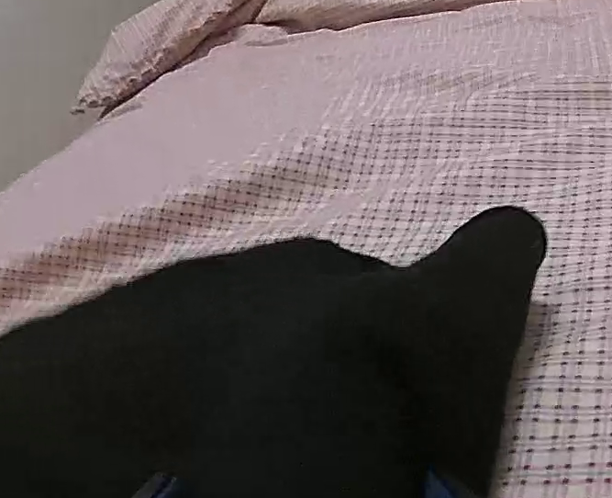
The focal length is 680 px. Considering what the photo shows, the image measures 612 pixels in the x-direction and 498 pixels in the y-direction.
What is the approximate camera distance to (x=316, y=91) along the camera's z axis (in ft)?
2.067

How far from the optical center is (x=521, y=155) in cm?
37.7

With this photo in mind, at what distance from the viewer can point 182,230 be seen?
450mm

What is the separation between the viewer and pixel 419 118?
0.463m

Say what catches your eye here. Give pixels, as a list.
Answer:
- garment (271, 391)

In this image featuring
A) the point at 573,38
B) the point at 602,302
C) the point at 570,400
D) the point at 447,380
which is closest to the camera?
the point at 447,380

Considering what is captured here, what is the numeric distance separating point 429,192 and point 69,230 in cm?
27.9

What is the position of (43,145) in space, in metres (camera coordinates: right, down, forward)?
(-0.824, -0.341, 2.060)

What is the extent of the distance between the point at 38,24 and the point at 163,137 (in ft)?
5.533

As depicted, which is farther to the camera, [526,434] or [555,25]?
[555,25]

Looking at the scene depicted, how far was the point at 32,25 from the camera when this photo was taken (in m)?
2.049

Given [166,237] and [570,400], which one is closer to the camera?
[570,400]

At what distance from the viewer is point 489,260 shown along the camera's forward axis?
0.705ft

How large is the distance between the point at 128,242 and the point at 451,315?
32.2cm

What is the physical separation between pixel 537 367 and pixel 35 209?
0.557 m

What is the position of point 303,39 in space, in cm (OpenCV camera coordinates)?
(-0.3, -29.0, 92.3)

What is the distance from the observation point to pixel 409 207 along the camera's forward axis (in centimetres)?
37.3

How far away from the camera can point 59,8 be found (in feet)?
7.086
